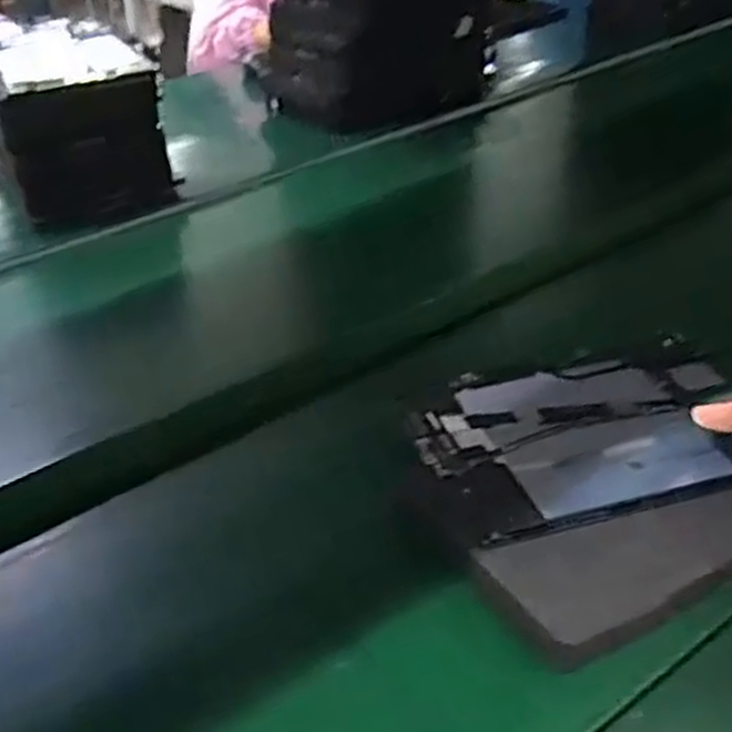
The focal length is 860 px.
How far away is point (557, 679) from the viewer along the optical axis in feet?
1.409

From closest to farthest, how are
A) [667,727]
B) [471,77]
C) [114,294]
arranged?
[667,727] < [114,294] < [471,77]

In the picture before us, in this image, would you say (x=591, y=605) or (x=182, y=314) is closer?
(x=591, y=605)

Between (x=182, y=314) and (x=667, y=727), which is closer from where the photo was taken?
(x=667, y=727)

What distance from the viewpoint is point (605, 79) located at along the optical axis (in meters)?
1.427

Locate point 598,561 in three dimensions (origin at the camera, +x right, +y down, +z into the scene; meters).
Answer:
(0.126, 0.108, 0.483)

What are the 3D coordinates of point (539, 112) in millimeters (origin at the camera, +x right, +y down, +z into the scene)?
(279, -414, 1482)

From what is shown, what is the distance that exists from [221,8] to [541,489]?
119.1 centimetres

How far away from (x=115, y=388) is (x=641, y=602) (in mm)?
624

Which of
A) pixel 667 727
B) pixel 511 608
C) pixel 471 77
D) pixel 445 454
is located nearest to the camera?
pixel 667 727

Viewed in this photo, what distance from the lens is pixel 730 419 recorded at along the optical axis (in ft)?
1.720

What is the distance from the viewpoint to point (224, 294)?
3.245ft

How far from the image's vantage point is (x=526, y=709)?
0.421 metres

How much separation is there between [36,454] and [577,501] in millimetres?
581

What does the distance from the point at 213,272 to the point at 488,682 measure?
2.109ft

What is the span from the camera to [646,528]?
0.502 meters

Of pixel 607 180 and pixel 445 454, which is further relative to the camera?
pixel 607 180

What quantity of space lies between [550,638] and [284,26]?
32.67 inches

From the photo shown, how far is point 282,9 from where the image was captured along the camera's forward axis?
3.386ft

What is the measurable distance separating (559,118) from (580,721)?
1.234 metres

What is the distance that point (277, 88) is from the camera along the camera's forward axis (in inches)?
43.06

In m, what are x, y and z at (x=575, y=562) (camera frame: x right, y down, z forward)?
(0.113, 0.109, 0.481)

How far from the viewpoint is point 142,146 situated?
869 millimetres
